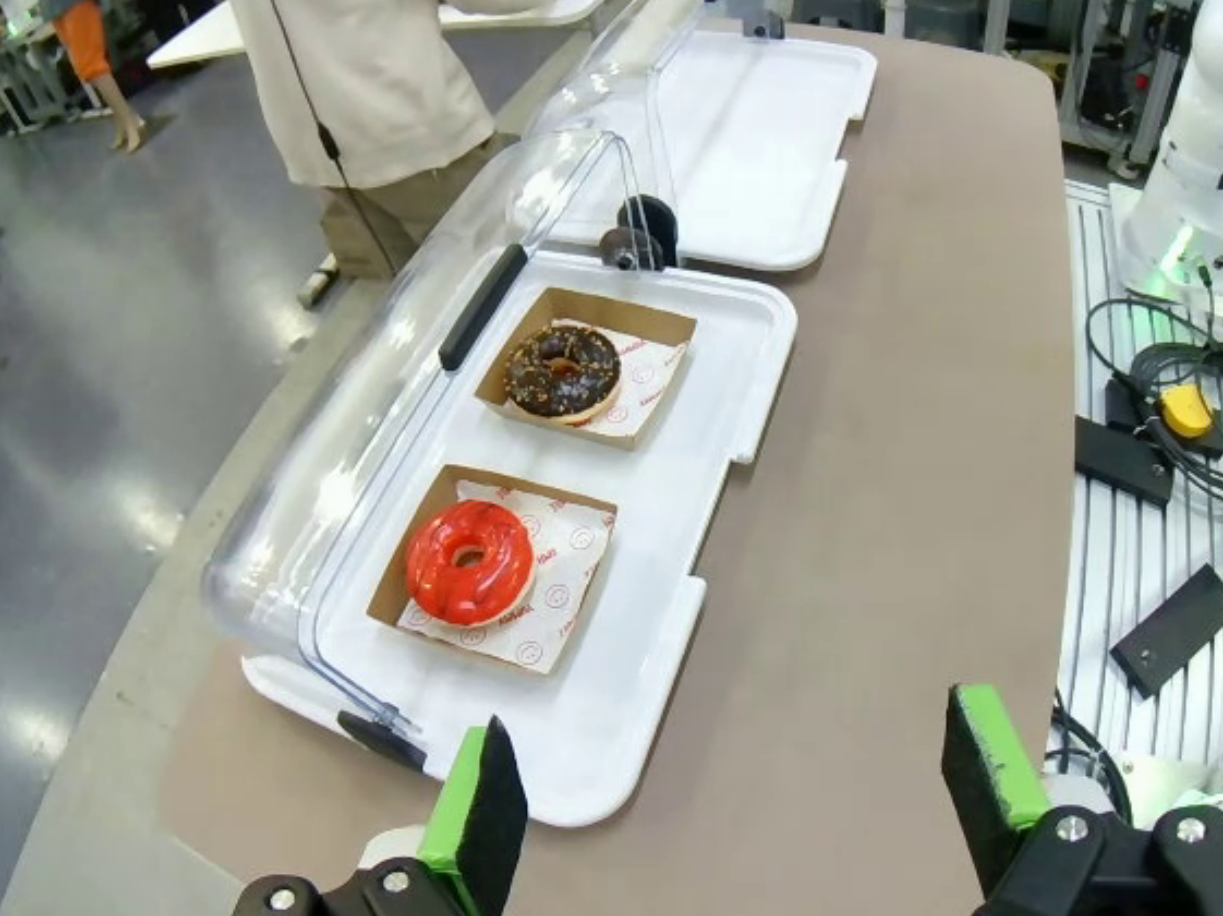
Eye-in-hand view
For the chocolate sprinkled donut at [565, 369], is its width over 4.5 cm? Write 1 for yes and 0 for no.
1
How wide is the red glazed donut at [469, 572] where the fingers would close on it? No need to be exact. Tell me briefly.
Close to 9 cm.
